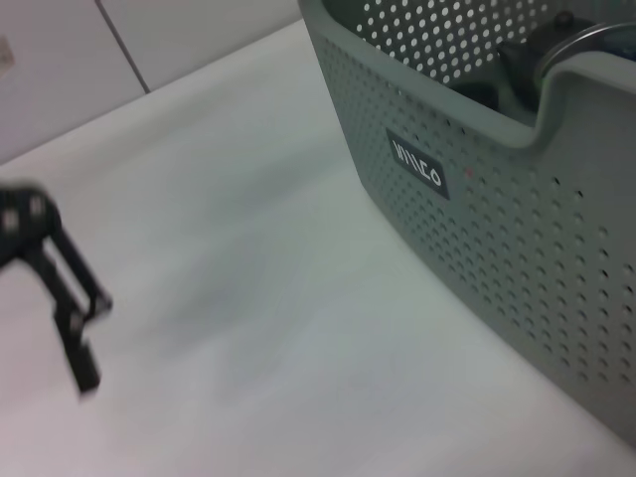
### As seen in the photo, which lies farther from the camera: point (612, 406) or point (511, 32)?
point (511, 32)

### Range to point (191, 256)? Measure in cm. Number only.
48.1

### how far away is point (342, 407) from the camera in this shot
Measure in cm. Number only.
33.6

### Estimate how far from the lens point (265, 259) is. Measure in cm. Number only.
45.0

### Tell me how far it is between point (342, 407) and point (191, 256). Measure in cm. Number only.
20.3

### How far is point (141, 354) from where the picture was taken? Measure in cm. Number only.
41.8

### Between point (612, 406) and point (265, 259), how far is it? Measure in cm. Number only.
26.0

